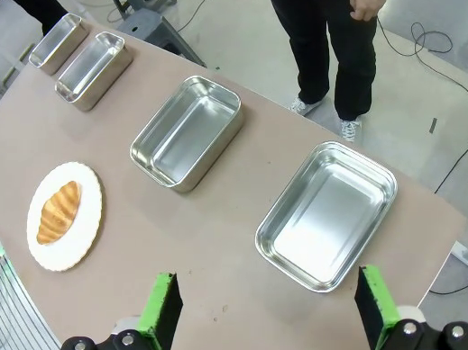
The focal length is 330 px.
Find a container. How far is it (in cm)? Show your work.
Location: (185, 137)
Edge pixels: (153, 177), (224, 87)
Size in the image = √((224 − 153)² + (177 − 87)²) = 115 px
True size ≈ 19.2 cm
Distance = focal length × true size / size in the image = 330 × 19.2 / 115 = 55.1 cm
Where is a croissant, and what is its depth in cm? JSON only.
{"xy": [61, 208], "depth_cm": 54.3}
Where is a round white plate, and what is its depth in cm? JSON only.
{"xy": [57, 255], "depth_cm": 54.3}
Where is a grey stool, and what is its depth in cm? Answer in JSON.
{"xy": [145, 24], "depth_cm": 139.9}
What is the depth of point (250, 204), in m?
0.495
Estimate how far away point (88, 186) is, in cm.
57.2
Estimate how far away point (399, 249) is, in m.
0.420
